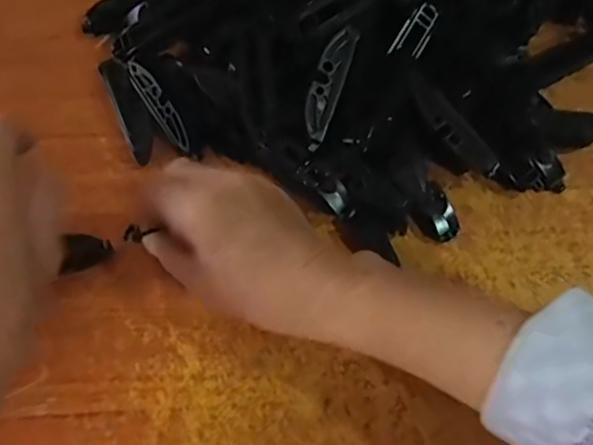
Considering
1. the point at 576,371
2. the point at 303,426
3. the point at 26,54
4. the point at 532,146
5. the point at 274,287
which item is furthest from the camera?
the point at 26,54

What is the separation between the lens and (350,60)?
1.160 feet

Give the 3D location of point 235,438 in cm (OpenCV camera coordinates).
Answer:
(-3.5, 12.3, 32.5)

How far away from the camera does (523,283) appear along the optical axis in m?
0.360

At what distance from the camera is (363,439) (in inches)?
12.88

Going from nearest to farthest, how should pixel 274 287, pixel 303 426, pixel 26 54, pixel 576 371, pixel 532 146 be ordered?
pixel 576 371
pixel 274 287
pixel 303 426
pixel 532 146
pixel 26 54

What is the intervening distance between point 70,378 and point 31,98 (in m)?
0.196

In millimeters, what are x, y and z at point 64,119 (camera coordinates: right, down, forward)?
(-158, -70, 389)

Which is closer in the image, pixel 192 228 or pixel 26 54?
pixel 192 228

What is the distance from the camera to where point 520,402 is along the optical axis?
0.252 metres

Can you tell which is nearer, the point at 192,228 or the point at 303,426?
the point at 192,228

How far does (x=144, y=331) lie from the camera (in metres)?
0.344

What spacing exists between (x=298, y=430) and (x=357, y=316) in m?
0.096

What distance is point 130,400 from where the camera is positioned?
330 mm

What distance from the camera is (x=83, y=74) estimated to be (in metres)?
0.404

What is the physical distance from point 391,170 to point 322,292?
0.105 m

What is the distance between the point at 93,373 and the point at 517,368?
0.232m

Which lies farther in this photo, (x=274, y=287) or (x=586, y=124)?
(x=586, y=124)

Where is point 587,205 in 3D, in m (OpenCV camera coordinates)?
(0.193, -0.011, 0.381)

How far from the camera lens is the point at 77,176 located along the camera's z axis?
37.7 cm

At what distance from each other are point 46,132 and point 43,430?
19.1 centimetres

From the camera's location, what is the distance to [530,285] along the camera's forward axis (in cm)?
36.0

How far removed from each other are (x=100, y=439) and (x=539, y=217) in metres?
0.303
